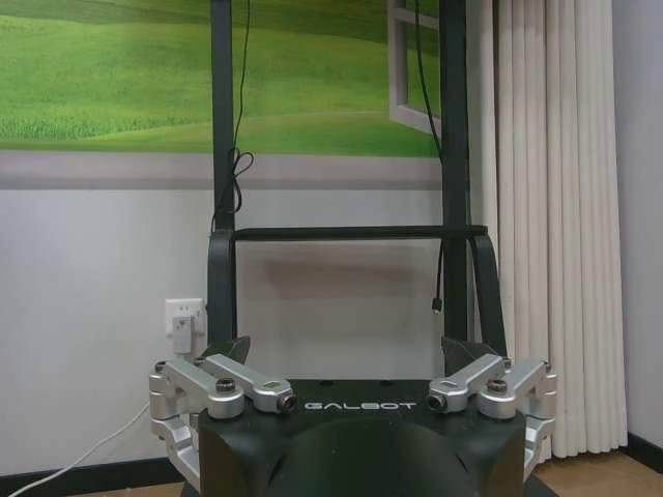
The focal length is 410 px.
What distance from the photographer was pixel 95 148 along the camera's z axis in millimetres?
906

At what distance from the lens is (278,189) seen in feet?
3.247

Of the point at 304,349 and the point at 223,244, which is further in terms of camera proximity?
the point at 304,349

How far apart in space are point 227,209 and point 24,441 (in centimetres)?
69.2

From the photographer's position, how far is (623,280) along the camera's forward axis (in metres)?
1.025

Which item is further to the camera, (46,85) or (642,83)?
(642,83)

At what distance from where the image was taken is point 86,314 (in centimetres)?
91.1

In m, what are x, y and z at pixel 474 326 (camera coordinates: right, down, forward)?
(0.358, 0.182, 0.969)

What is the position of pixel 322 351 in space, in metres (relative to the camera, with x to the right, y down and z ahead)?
(-0.007, 0.253, 1.020)

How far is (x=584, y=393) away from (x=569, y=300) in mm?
237

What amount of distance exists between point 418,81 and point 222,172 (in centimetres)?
57.4

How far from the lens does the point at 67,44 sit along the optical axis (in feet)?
2.919

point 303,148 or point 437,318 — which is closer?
point 303,148

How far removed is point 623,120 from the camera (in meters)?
1.009

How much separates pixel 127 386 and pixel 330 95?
2.779ft

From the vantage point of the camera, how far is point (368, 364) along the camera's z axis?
1.045 meters

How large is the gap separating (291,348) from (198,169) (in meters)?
0.486

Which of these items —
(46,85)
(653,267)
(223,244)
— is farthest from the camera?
(653,267)

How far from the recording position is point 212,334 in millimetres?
710

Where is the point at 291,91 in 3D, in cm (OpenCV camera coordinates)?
(-8.3, -38.9, 98.9)

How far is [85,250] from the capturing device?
908 millimetres

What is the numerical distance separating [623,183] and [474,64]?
19.04 inches

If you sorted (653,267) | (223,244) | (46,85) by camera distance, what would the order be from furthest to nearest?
1. (653,267)
2. (46,85)
3. (223,244)
